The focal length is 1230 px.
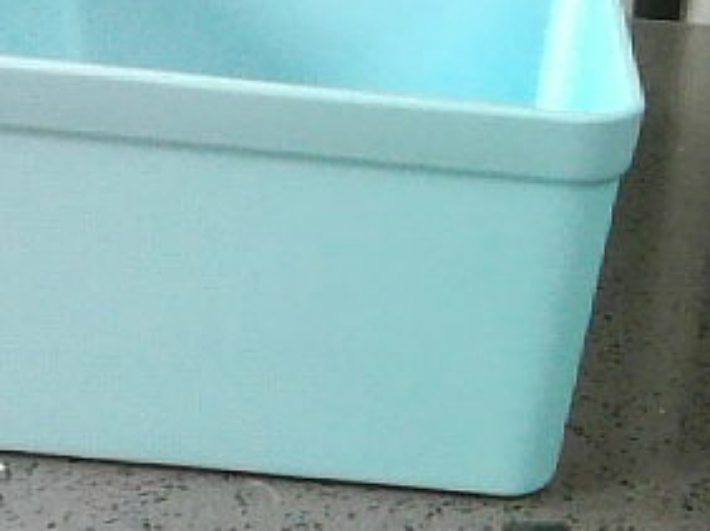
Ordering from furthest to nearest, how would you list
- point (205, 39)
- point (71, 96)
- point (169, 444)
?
point (205, 39), point (169, 444), point (71, 96)

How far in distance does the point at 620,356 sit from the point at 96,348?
160 mm

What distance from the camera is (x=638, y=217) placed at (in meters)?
0.471

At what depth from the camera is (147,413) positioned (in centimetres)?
30.3

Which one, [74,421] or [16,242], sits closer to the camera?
[16,242]

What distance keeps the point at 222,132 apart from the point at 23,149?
0.043 metres

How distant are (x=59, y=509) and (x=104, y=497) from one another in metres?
0.010

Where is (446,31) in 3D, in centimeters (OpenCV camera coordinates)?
(4.1, -10.5, 55.7)

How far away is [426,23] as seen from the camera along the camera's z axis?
556 millimetres

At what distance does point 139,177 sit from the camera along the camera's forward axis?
0.888ft

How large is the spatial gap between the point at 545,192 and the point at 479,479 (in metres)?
0.080

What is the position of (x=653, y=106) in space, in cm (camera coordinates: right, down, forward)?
(14.6, -7.9, 59.7)

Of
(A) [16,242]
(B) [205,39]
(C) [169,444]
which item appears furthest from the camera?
(B) [205,39]

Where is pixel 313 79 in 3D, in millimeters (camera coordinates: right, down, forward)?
(-18, -85, 573)

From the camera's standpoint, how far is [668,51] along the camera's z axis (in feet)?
2.245

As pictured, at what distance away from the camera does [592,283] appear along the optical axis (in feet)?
0.887

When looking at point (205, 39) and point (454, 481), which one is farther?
point (205, 39)

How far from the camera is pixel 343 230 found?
269mm

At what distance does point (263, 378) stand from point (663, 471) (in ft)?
0.356

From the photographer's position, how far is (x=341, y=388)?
0.953 feet

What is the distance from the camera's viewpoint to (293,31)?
1.858ft

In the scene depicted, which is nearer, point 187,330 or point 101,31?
point 187,330

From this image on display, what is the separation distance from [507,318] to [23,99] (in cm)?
11.0
